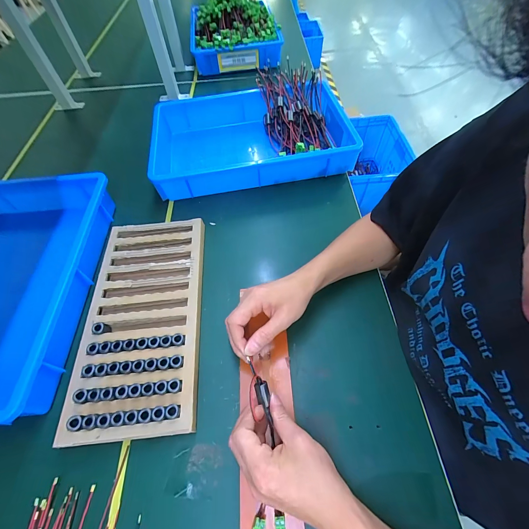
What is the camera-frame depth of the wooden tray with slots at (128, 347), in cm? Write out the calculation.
Edge pixels: (134, 225), (124, 441)
Physical size parallel to the image plane ≈ 35.2 cm
Size in pixels = √((134 - 124)² + (441 - 225)²) = 216 px
Focal length ≈ 270 px
Distance from the camera = focal length × physical size / size in pixels = 270 × 35.2 / 216 = 44.0 cm
